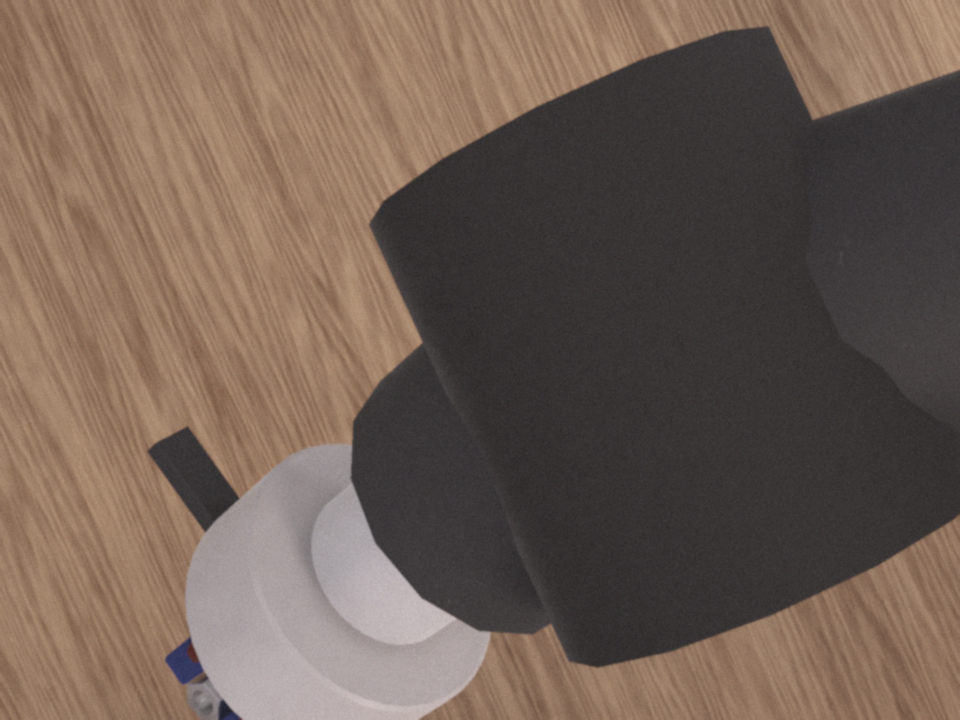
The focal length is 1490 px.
Q: is the spot at (576, 75) behind the nut located at (206, 699) depth-wise
A: yes
Q: What is the distance between the spot at (737, 657) and the nut located at (206, 699), measured point to point? I need it in cm. Roughly is fine.
A: 40
Q: If I'm looking through this camera, how far away is the spot at (406, 711)? I need it in cm. Roughly is fine.
A: 37
Q: depth from camera for the spot at (878, 254)
I need it in cm. Roughly is fine.
A: 27
